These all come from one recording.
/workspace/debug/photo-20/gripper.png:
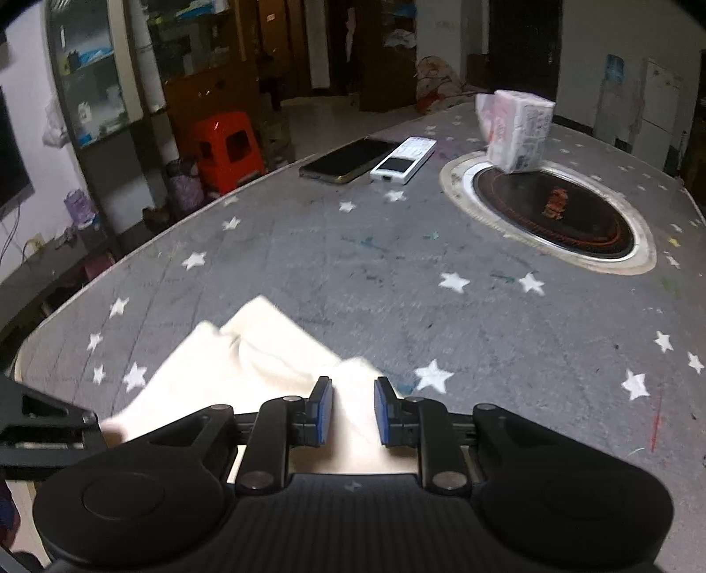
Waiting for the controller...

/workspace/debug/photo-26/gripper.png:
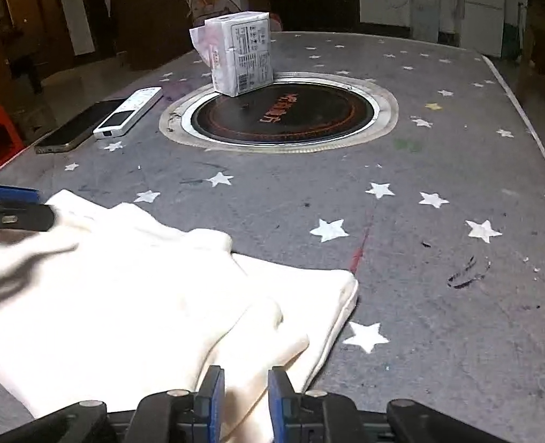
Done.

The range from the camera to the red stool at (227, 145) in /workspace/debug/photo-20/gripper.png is 1669 millimetres.
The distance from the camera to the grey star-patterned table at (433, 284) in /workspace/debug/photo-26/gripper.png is 244 millimetres.
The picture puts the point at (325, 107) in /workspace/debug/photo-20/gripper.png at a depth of 3564 millimetres.
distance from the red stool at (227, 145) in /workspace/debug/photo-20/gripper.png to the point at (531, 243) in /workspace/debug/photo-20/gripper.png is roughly 1877 millimetres
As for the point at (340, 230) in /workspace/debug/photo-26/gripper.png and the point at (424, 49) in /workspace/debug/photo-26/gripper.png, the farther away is the point at (424, 49) in /workspace/debug/photo-26/gripper.png.
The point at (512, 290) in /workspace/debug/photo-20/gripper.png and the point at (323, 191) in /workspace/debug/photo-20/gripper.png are 241 millimetres apart.
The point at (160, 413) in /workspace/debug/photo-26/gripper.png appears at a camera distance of 79 millimetres.
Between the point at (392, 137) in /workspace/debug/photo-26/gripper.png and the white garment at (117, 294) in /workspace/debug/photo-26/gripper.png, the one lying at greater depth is the point at (392, 137) in /workspace/debug/photo-26/gripper.png.
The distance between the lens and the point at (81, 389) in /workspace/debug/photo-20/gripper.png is 187 millimetres.
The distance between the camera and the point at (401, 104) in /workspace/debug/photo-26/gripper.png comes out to 513 millimetres.
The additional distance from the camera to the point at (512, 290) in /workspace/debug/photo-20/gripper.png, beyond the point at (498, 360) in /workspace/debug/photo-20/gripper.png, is 45 millimetres.
